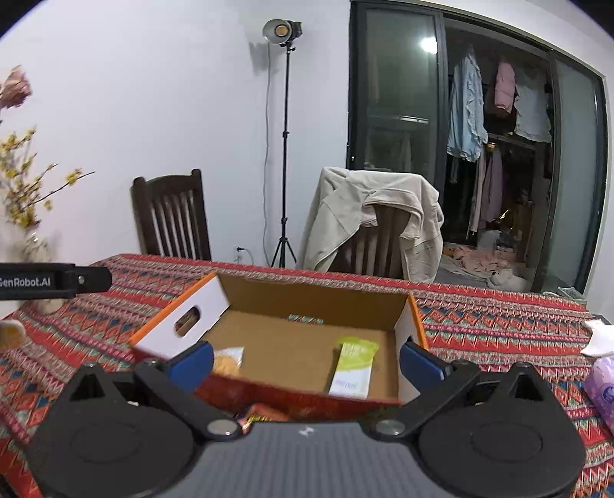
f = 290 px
larger camera distance pixel (x=322, y=235) or pixel (x=230, y=231): pixel (x=230, y=231)
measured depth of pixel (x=410, y=210): 105.0cm
camera-to-pixel (x=124, y=275) distance: 61.3cm
less depth (pixel (x=396, y=144) vs pixel (x=202, y=138)): pixel (x=202, y=138)
camera range to pixel (x=233, y=225): 151.9cm
